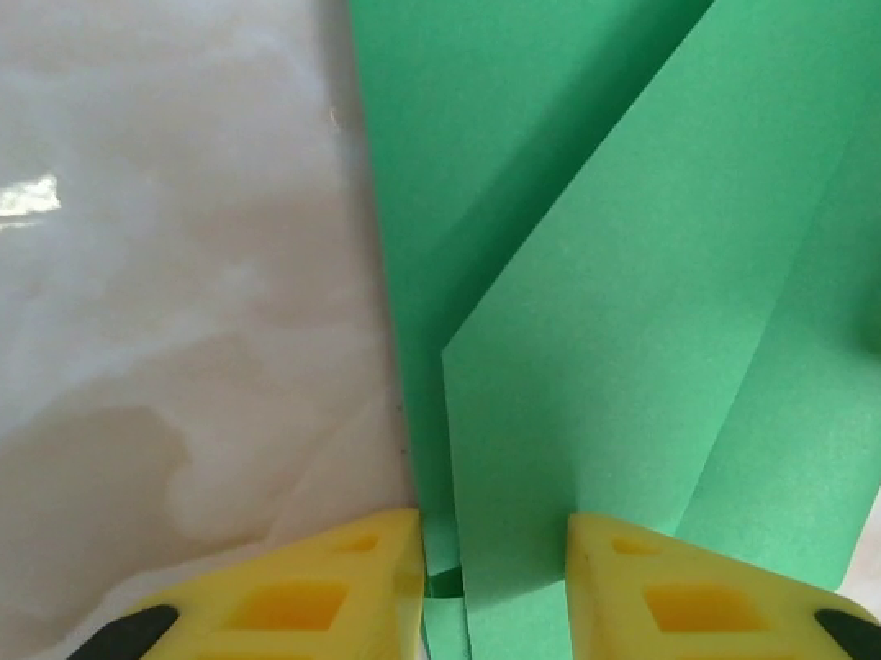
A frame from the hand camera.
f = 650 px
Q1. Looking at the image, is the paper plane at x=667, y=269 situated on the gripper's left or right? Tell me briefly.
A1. Right, no doubt.

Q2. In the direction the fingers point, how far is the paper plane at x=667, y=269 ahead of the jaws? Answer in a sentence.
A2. That'd be 21 millimetres.

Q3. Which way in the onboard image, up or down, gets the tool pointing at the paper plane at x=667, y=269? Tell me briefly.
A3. Up from the camera's view.

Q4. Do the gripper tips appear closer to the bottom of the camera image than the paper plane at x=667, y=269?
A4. Yes.

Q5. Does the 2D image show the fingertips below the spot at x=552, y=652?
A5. No.

